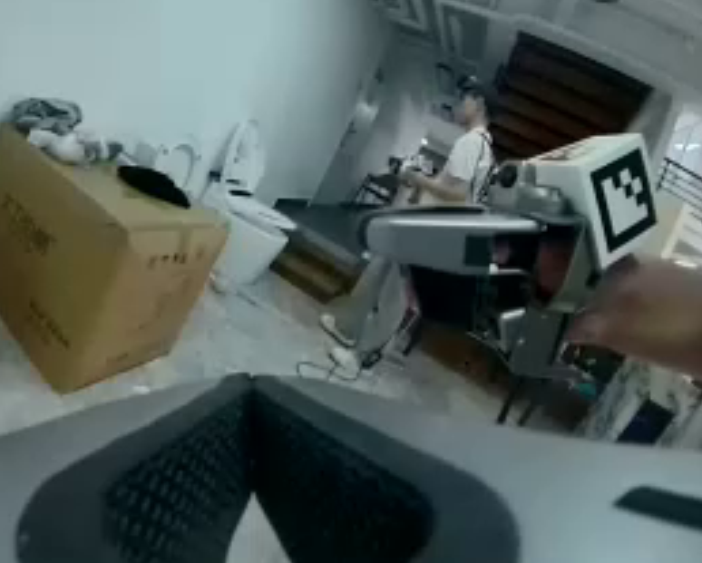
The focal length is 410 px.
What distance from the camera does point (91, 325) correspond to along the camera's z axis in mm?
1171

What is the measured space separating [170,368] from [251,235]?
3.829 ft

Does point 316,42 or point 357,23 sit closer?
point 316,42

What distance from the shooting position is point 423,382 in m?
3.075

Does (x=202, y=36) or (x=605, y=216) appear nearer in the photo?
(x=605, y=216)

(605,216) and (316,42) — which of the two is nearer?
(605,216)

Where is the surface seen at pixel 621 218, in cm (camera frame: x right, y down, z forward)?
(17.1, -3.1, 24.8)

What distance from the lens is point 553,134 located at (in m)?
4.184

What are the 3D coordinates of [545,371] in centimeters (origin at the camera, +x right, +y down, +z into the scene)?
(13.4, 6.5, 29.2)

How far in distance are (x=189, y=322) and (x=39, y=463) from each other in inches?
89.17

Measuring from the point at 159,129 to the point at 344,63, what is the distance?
7.083 feet

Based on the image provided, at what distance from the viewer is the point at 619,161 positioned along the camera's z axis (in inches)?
9.43

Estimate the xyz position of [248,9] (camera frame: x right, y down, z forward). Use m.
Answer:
(-0.548, -1.585, 1.998)

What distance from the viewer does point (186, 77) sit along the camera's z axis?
191.4cm

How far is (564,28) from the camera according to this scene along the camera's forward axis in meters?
3.085

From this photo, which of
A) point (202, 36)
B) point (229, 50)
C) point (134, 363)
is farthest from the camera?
point (229, 50)

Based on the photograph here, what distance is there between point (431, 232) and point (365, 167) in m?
5.029

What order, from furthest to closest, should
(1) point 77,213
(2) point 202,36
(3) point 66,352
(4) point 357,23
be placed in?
(4) point 357,23
(2) point 202,36
(3) point 66,352
(1) point 77,213

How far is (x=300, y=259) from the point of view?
341.8 cm

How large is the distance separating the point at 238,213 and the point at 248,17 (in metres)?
1.294

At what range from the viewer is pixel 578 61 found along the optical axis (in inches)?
144.72

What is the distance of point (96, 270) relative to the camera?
3.663 ft

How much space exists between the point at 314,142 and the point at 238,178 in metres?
1.303
